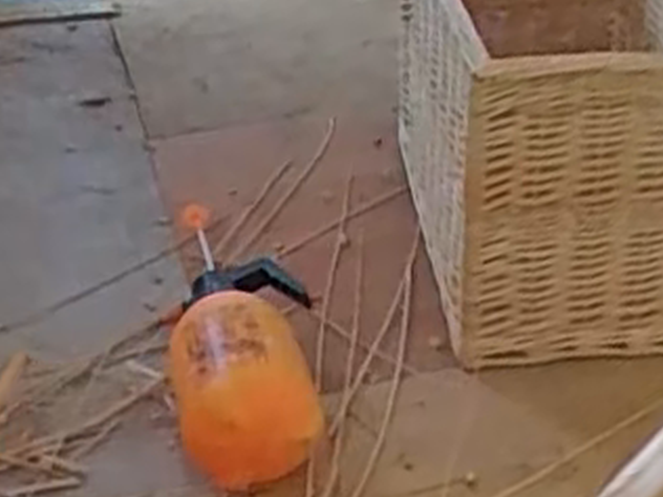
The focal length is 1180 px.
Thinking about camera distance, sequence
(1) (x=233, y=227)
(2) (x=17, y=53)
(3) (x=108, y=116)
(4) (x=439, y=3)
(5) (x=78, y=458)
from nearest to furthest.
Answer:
(5) (x=78, y=458) → (4) (x=439, y=3) → (1) (x=233, y=227) → (3) (x=108, y=116) → (2) (x=17, y=53)

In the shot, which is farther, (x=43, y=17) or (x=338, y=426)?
(x=43, y=17)

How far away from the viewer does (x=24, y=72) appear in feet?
6.914

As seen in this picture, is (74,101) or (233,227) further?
(74,101)

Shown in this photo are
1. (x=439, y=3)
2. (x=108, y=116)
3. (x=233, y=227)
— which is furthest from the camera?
(x=108, y=116)

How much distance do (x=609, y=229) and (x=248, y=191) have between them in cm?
60.5

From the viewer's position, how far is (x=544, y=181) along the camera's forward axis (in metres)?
1.232

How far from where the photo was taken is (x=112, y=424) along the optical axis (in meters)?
1.239

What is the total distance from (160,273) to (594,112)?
59.7 centimetres

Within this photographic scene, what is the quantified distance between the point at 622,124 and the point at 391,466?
0.414 metres

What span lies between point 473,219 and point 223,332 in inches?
11.44

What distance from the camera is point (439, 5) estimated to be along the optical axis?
4.413ft

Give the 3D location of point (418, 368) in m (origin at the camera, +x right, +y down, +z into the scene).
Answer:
(0.098, 0.134, 1.354)

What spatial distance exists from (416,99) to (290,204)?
234 millimetres

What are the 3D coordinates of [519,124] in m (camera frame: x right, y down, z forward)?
(0.187, -0.124, 1.186)

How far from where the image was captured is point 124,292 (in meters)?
1.513

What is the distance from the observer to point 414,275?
148.5 cm

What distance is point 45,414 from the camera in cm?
124.1

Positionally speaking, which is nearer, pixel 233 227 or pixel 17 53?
pixel 233 227

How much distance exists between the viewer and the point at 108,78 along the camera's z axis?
213.8 cm

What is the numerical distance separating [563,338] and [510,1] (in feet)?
2.217

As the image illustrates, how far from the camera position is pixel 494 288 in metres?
1.294

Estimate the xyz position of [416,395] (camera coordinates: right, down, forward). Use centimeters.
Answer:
(9.0, 15.7, 128.7)
